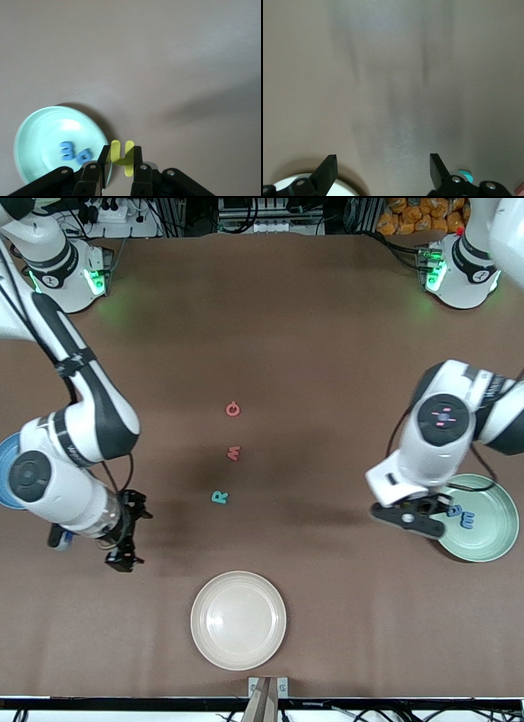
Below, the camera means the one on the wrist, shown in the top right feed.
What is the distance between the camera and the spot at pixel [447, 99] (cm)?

22.9

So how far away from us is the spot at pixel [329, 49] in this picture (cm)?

21.5

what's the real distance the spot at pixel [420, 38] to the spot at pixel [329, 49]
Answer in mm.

122

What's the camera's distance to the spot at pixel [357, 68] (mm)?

221

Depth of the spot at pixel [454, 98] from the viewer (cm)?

22.8

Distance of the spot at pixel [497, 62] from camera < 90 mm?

no

